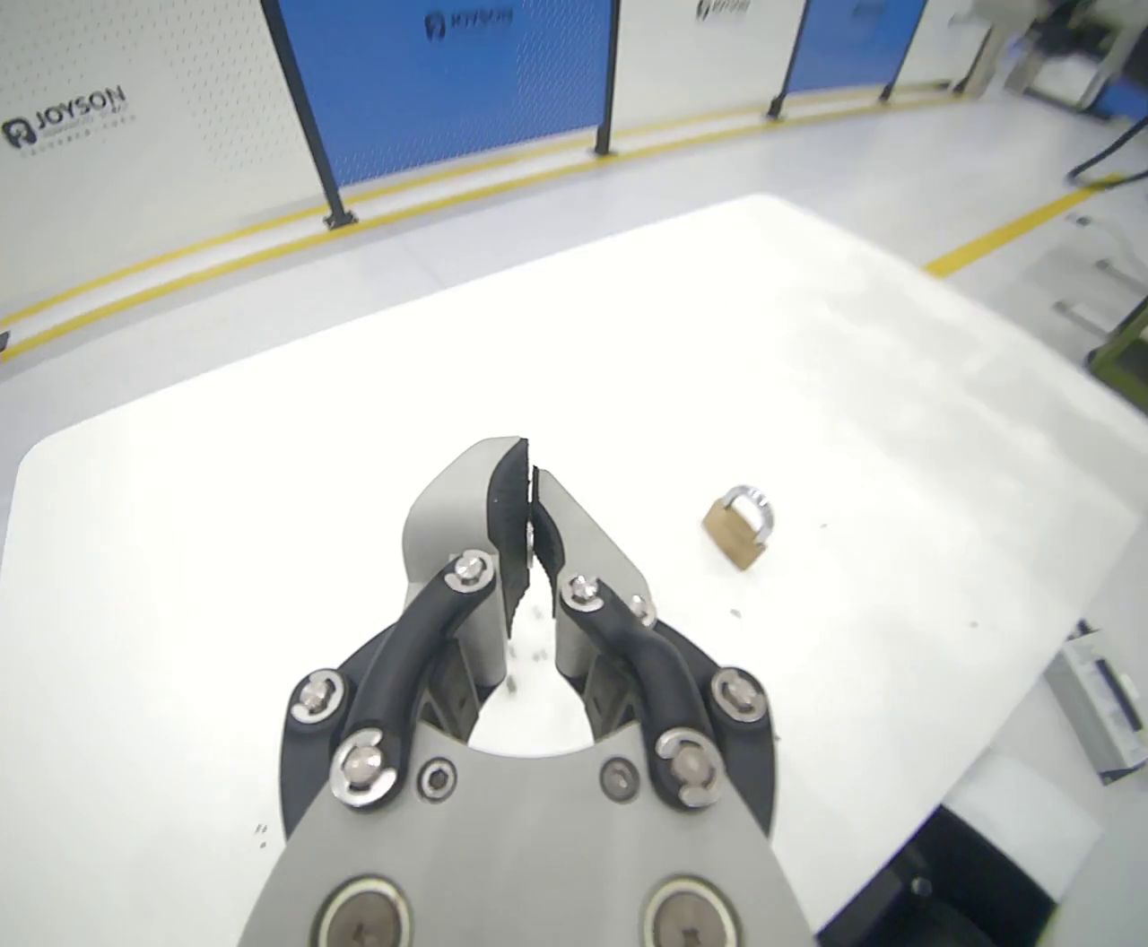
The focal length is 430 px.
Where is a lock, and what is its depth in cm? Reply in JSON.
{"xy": [738, 531], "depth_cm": 28.4}
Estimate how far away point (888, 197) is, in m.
2.058
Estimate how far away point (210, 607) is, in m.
0.283
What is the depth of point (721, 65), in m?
2.312
